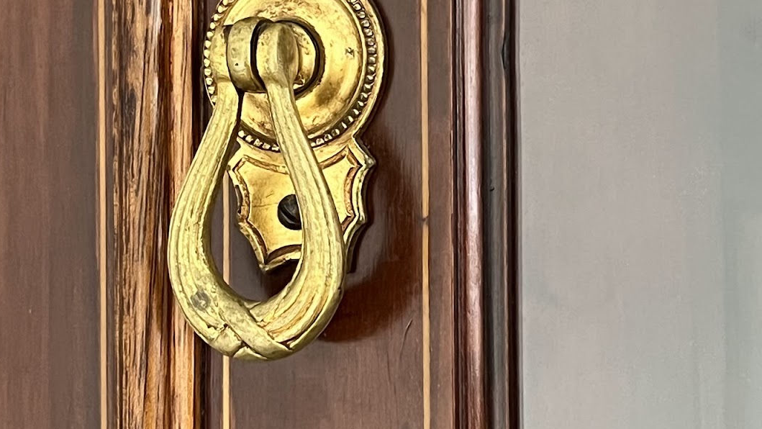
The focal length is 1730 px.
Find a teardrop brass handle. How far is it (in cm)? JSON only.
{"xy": [311, 192], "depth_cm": 26.7}
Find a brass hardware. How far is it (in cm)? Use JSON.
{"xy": [284, 78], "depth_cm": 26.8}
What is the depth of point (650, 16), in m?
0.28
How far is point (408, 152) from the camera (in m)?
0.28
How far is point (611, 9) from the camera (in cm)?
27.5
